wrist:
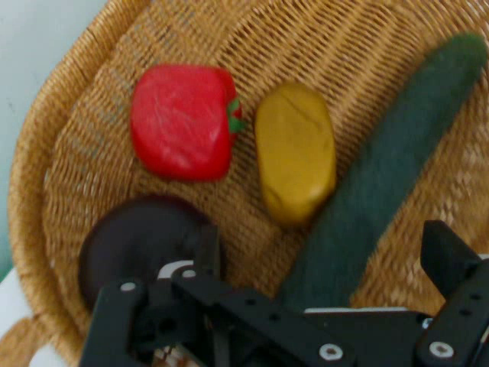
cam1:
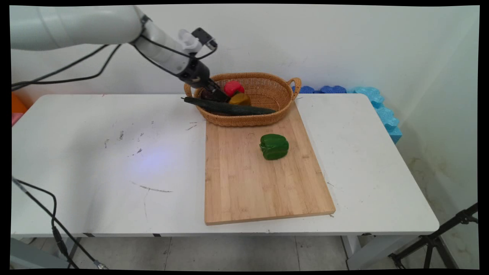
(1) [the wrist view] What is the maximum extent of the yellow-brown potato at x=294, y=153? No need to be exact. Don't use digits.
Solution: nine centimetres
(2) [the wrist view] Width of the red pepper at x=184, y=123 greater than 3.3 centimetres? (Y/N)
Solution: Y
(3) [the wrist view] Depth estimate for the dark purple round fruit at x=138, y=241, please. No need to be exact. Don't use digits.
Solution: twenty-five centimetres
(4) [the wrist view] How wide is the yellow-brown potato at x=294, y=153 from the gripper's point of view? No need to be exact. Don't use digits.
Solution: five centimetres
